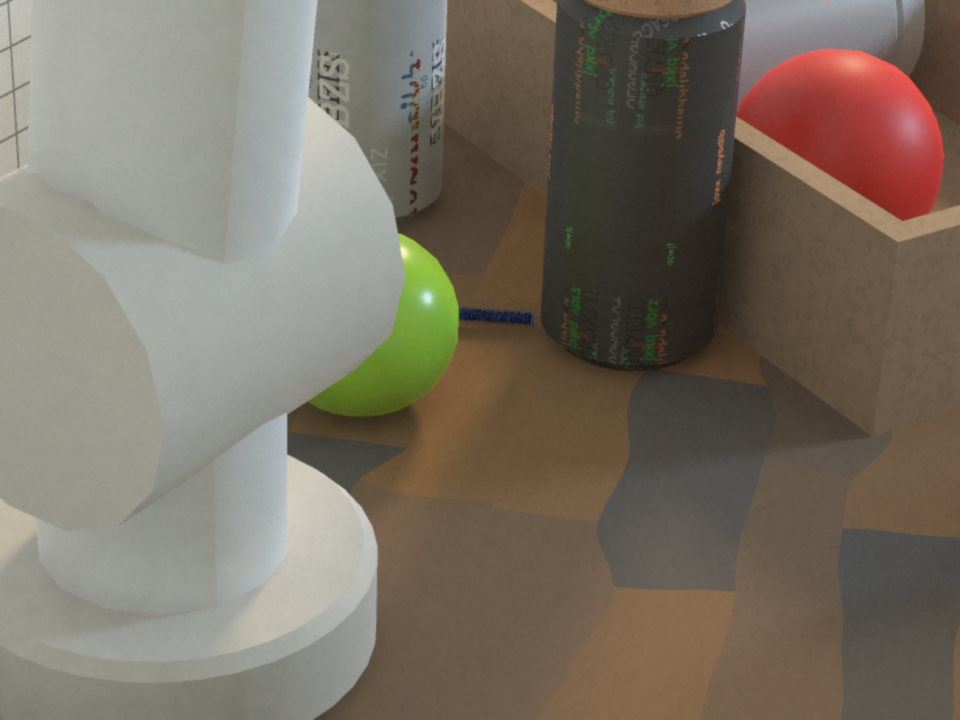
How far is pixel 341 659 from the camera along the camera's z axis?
73.1cm

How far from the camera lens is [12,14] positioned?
1.272 m

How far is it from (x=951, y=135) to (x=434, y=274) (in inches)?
12.39

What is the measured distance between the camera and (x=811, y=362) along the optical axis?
2.944 ft

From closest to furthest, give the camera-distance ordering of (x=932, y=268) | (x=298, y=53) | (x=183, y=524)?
(x=298, y=53) → (x=183, y=524) → (x=932, y=268)

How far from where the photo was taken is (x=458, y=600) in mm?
787

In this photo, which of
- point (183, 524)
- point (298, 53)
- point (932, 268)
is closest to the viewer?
point (298, 53)

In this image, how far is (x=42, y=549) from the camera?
2.405ft

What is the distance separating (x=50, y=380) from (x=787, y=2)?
1.473 feet

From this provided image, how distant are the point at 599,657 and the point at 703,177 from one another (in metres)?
0.189

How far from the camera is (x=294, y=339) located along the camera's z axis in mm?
685

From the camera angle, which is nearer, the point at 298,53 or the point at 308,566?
the point at 298,53

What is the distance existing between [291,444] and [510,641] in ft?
0.422

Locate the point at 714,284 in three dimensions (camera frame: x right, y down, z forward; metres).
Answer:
(0.082, -0.027, 0.904)

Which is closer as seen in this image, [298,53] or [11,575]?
[298,53]

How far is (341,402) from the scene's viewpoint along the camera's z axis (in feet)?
2.804

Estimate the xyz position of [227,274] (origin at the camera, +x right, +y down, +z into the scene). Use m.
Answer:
(-0.065, -0.022, 0.665)

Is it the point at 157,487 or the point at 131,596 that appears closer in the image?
the point at 157,487

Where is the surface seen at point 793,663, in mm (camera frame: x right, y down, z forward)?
(93, 90, 766)

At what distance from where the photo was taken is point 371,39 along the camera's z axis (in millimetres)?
952

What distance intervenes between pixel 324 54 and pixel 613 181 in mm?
147

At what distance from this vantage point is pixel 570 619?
78.1 centimetres

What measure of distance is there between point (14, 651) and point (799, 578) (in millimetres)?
248
